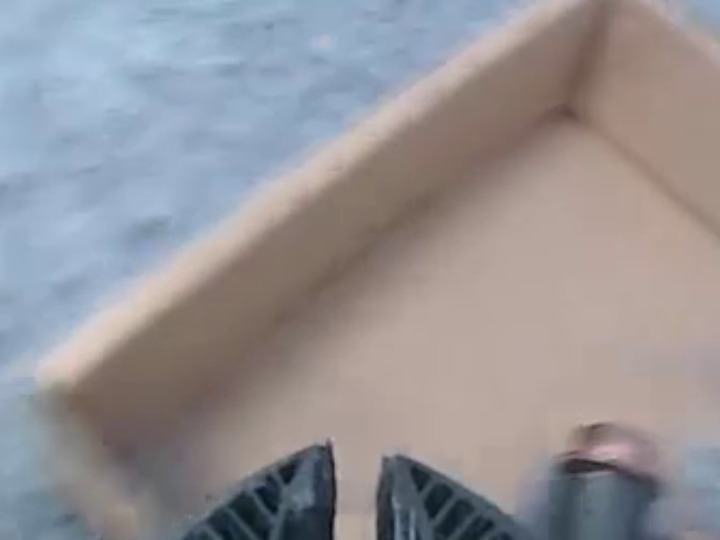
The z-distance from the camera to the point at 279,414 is 18.7 centimeters.
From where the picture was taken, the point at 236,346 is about 18.8 centimeters away.
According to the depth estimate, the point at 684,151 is 22.4 centimeters from the camera.
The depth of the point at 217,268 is 15.7 centimeters.
